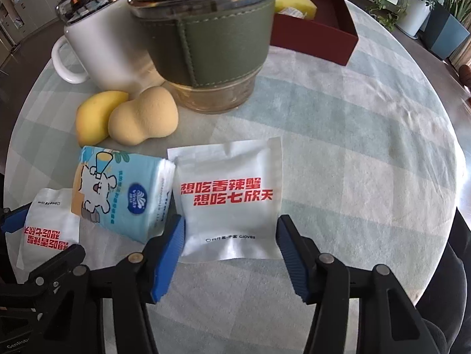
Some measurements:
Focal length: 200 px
> Which side edge of the image, right or left, would the red box located at <329, 37> reach first if pushed sideways along the shortest route out?
right
> Sharing only one half of the picture, right or left, which half would mostly show the red box located at <329, 37>?
right
